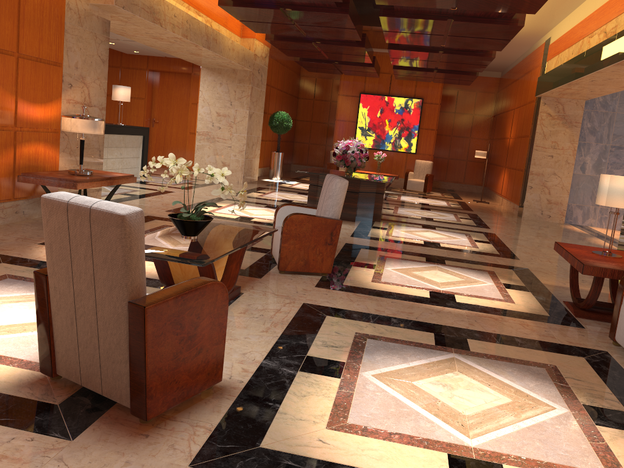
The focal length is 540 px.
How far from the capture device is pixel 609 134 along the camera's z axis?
1184cm

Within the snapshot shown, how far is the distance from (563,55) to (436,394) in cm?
950

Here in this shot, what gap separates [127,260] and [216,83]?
11.6 meters

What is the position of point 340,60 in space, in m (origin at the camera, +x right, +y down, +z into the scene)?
(0.72, -3.78, 13.41)

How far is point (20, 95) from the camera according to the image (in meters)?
5.98

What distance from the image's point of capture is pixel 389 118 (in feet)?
56.0

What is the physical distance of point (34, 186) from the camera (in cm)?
640

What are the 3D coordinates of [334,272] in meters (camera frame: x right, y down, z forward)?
(0.23, 0.61, 5.45)

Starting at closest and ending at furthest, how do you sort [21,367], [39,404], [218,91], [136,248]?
[136,248]
[39,404]
[21,367]
[218,91]

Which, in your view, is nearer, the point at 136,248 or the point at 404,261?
the point at 136,248

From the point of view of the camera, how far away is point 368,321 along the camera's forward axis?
408 cm

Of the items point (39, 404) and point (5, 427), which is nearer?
point (5, 427)

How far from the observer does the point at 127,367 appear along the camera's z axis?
234 centimetres

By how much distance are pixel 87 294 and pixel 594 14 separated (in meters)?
9.21

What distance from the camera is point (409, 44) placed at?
11.0m

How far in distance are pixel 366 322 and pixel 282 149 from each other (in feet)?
48.3

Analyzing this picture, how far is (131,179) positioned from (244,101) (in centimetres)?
668

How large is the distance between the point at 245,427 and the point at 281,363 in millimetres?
738

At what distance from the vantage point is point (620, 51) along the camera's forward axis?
716 cm

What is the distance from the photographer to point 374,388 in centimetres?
297

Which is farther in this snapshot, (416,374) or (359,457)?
(416,374)

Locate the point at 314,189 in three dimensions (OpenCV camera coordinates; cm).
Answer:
(5, -40, 948)

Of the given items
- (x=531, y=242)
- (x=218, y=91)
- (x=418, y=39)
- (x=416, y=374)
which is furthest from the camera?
(x=218, y=91)
